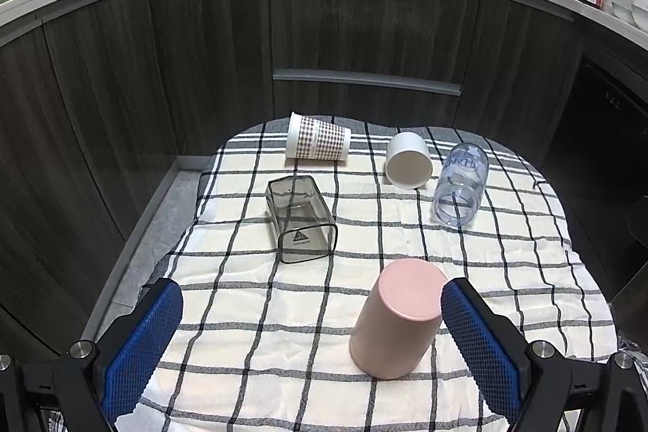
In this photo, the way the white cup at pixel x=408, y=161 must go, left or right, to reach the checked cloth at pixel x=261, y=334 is left.
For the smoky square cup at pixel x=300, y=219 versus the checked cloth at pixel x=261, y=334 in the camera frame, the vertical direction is up.
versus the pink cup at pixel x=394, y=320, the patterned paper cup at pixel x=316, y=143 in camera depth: farther
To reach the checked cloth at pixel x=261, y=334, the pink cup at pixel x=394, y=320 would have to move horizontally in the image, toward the left.
